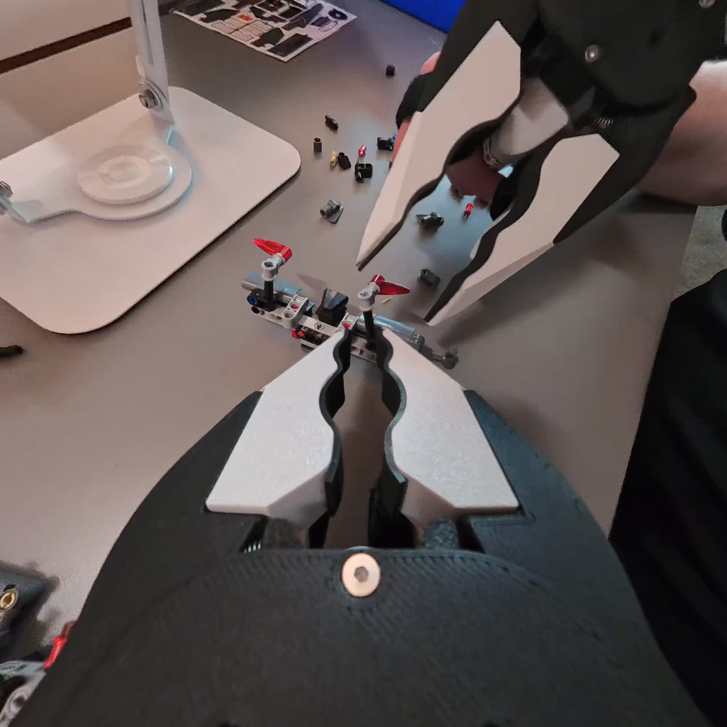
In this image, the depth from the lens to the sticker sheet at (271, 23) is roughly 13.9 in.
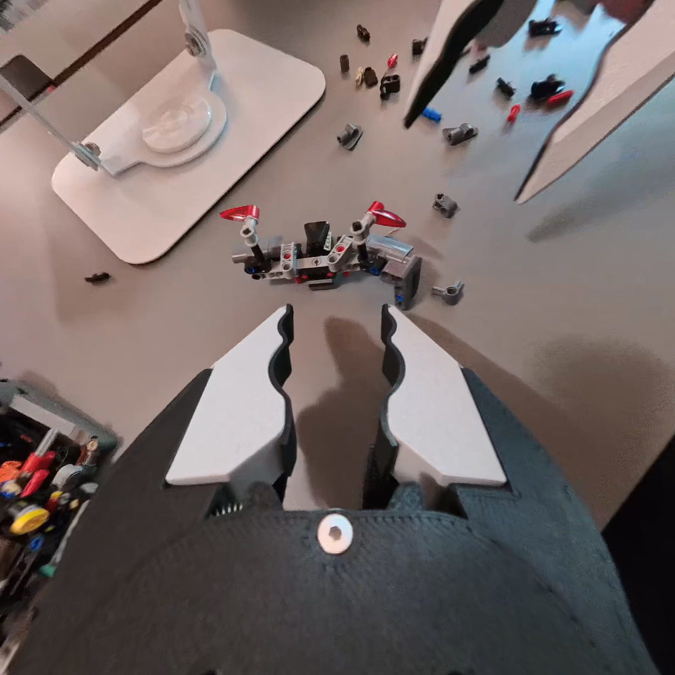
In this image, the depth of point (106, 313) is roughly 8.2 in.
